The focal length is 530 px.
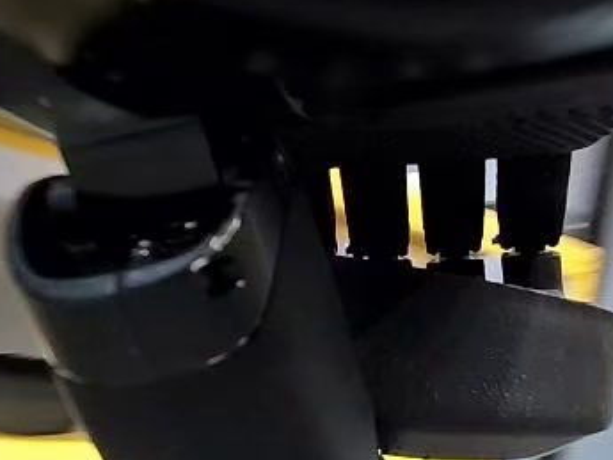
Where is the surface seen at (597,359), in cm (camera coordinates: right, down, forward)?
(5.6, 2.4, 9.3)

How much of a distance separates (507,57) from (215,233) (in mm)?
37

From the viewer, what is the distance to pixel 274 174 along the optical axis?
6.8 centimetres

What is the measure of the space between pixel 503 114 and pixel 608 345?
0.060 metres

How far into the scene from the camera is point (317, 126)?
0.223ft

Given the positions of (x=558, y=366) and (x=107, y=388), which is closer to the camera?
(x=107, y=388)

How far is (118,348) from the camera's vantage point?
65mm

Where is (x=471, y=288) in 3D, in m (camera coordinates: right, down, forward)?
(0.028, 0.010, 0.088)

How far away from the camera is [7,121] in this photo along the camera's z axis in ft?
2.018

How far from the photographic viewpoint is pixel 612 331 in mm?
97

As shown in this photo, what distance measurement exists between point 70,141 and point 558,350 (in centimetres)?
8.1

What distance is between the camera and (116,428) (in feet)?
0.228

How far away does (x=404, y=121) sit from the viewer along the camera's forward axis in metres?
0.065

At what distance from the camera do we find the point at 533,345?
0.088 m

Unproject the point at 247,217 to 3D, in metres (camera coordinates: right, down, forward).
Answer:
(-0.006, -0.001, 0.064)

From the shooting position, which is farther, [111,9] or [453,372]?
[453,372]

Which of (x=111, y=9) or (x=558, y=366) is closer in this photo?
(x=111, y=9)

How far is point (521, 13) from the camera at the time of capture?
5.2 centimetres
